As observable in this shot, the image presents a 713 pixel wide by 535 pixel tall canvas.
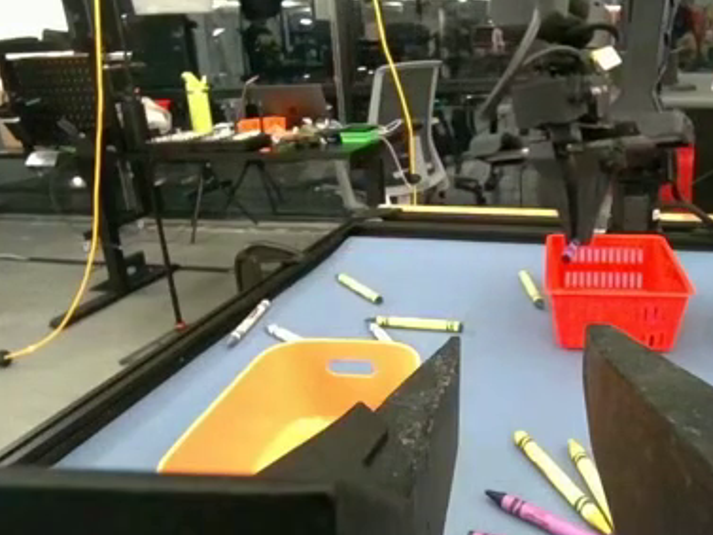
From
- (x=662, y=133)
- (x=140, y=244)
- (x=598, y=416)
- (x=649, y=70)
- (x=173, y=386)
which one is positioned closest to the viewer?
(x=598, y=416)

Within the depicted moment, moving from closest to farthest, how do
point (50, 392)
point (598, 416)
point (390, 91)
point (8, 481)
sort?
point (8, 481) < point (598, 416) < point (50, 392) < point (390, 91)

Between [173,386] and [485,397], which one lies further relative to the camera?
[173,386]

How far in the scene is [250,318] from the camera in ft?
1.943

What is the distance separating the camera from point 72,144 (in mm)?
2436

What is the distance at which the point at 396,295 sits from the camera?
2.054 ft

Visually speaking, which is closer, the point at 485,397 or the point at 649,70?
the point at 485,397

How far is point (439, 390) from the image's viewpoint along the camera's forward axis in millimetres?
77

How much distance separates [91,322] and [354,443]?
303.4 centimetres

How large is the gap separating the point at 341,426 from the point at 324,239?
710 mm

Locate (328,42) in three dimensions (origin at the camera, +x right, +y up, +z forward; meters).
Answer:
(-0.158, 1.335, 3.654)

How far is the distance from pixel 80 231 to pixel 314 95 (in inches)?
94.01

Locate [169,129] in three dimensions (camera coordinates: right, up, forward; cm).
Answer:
(-73.7, 55.7, 258.1)

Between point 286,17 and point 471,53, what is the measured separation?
3.661 feet

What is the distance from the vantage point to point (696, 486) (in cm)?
6.1

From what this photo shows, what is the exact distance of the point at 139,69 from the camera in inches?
91.10

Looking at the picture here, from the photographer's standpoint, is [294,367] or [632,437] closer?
[632,437]

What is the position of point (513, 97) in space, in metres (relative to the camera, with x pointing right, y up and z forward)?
(0.120, 0.130, 0.452)

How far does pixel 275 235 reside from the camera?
3.656m

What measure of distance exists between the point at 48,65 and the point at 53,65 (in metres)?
0.028

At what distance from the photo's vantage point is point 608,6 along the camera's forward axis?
48.6 centimetres

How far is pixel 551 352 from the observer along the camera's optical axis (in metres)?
0.483

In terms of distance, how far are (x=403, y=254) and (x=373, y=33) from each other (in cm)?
316.3
